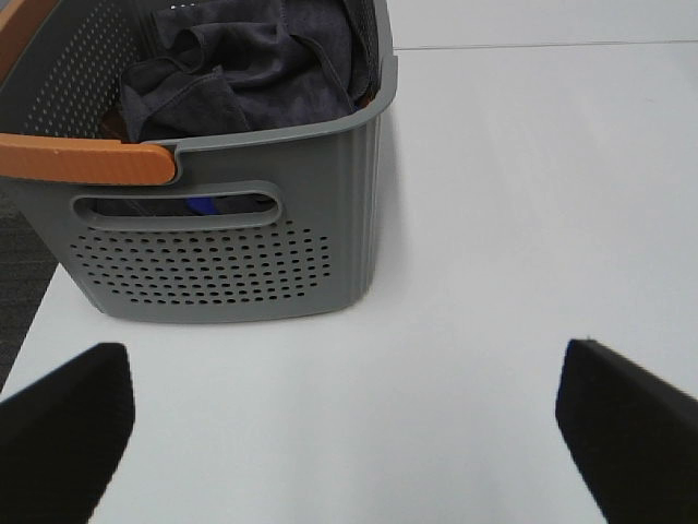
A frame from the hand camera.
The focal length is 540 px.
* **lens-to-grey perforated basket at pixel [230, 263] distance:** 0.360 m
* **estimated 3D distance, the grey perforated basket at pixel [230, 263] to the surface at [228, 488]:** 0.143 m
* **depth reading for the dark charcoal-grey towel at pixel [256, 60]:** 0.525 m
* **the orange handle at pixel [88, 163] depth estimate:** 0.279 m
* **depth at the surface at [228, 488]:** 0.346 m
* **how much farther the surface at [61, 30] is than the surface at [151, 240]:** 0.101 m
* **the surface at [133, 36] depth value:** 0.567 m
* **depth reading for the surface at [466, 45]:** 0.705 m
